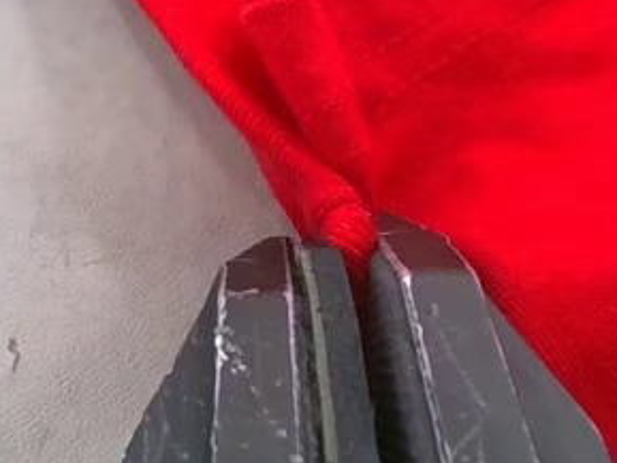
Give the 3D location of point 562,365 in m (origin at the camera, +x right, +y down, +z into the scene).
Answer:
(0.026, 0.014, 0.088)

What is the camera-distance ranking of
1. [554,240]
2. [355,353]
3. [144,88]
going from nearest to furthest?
[355,353] < [554,240] < [144,88]

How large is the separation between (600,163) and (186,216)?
2.04 inches

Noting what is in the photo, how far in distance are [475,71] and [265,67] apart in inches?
1.05

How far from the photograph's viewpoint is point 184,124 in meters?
0.116

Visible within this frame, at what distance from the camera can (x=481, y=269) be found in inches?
3.65

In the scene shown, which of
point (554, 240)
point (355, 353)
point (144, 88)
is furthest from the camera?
point (144, 88)

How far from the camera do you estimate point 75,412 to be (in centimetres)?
9.8

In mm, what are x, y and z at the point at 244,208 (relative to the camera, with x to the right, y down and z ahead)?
(-9, -3, 111)

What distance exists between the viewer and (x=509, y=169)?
101mm

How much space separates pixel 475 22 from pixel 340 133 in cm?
2.6

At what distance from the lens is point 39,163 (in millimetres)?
111

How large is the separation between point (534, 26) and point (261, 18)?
0.036 metres

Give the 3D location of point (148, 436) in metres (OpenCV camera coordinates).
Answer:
(-0.013, 0.016, 0.065)

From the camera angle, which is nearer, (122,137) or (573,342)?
(573,342)

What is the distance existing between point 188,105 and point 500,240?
48 millimetres

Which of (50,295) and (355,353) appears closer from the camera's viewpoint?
(355,353)

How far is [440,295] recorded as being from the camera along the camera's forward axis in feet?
0.238

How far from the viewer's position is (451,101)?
105mm

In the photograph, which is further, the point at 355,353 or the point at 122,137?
the point at 122,137

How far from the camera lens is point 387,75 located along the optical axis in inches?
4.09

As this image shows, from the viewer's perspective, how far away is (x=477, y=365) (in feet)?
0.220
